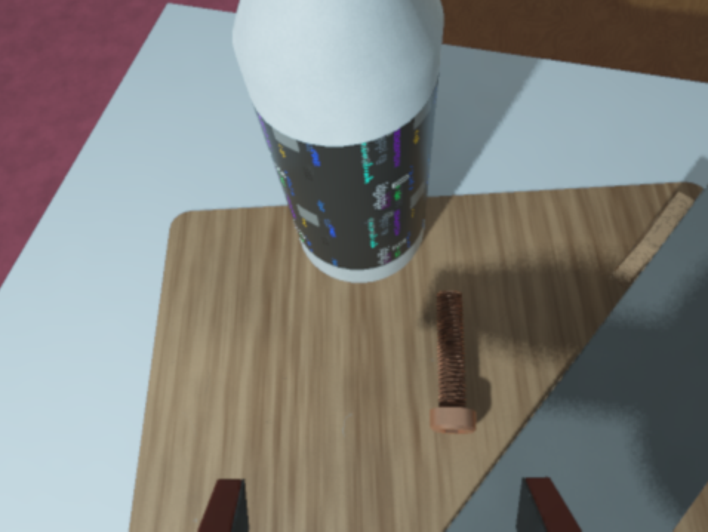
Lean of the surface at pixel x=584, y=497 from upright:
79 degrees
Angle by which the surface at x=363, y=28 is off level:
63 degrees
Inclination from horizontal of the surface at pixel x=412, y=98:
90 degrees
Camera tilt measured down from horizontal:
66 degrees
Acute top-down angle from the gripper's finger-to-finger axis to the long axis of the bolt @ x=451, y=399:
86 degrees
